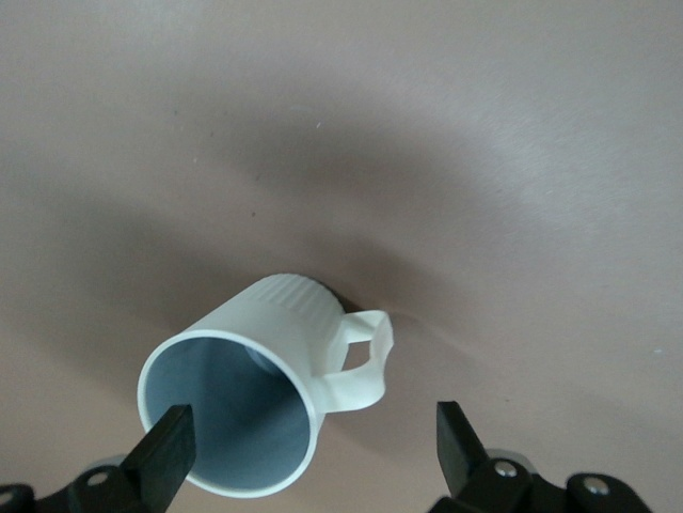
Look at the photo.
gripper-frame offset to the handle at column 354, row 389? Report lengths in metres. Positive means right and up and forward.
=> [0.015, 0.005, 0.007]
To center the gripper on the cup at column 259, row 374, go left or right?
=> left
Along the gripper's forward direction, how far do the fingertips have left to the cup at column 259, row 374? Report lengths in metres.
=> 0.095
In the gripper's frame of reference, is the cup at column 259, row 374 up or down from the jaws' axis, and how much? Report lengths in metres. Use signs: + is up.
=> -0.025
